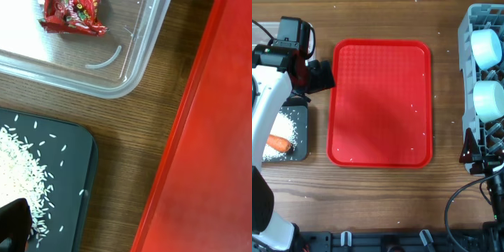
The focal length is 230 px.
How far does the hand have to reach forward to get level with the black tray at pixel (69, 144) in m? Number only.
0.126
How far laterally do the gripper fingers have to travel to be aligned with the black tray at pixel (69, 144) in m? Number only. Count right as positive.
-0.073
